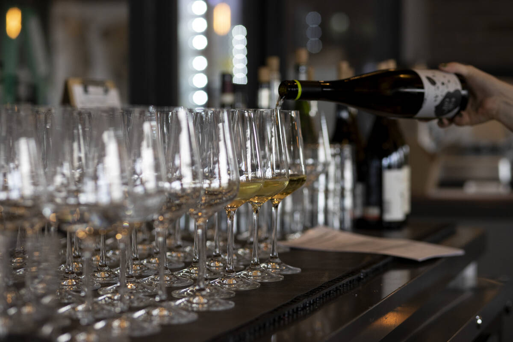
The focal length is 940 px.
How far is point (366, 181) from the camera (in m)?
1.688
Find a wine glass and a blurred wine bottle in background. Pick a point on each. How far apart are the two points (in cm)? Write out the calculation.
Wine glass: pixel (174, 207), depth ≈ 98.5 cm
Blurred wine bottle in background: pixel (346, 162), depth ≈ 168.2 cm
Gap in the image plane ≈ 25.4 cm
Depth gap = 168.2 − 98.5 = 69.7 cm
Straight-line distance = √(gap in the image plane² + depth gap²) = √(25.4² + 69.7²) = 74.2 cm
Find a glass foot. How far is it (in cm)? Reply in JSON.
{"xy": [127, 327], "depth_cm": 91.2}
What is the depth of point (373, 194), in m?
1.683
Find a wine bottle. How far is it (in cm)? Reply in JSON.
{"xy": [389, 92], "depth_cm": 146.3}
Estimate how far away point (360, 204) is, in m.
1.699
